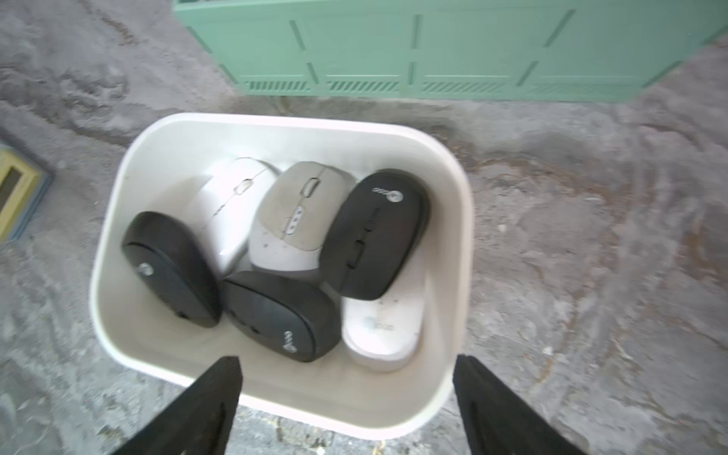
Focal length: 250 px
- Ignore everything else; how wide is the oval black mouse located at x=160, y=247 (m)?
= 0.047
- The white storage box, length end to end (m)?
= 0.251
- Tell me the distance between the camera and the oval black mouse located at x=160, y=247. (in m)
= 0.182
